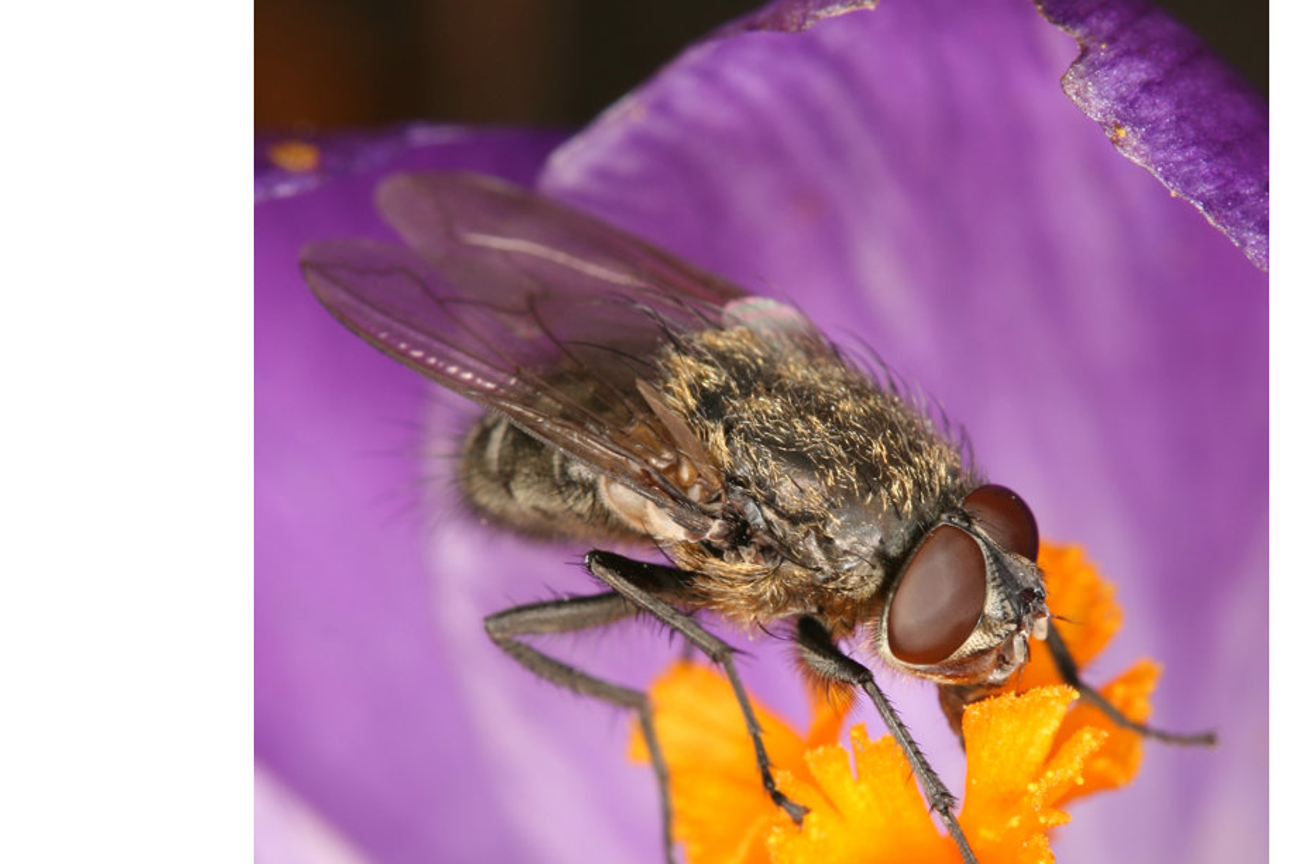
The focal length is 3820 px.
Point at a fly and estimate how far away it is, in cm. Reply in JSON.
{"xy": [698, 460], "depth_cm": 4.3}
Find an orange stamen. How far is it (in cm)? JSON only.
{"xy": [886, 806], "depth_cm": 4.2}
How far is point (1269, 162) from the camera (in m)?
0.041
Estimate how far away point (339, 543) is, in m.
0.053
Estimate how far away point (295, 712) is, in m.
0.053
